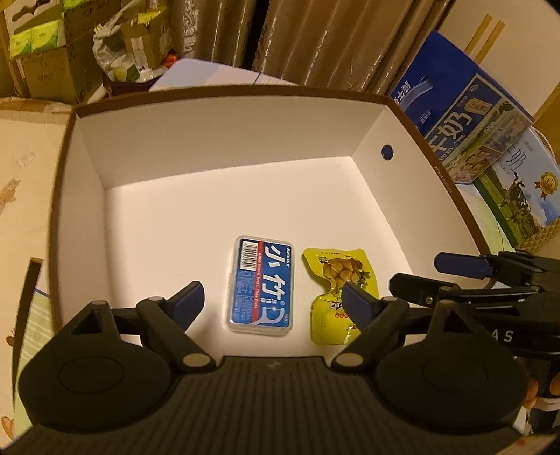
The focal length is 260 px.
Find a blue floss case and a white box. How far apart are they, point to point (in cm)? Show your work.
Blue floss case: at (261, 285), depth ≈ 21.6 cm
White box: at (217, 196), depth ≈ 28.0 cm
Difference in the image plane ≈ 9.6 cm
Depth difference = 28.0 - 21.6 = 6.4 cm
Distance = √(difference in the image plane² + depth difference²) = √(9.6² + 6.4²) = 11.5 cm
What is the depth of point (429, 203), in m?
0.262
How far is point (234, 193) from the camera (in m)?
0.287
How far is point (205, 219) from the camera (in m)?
0.264
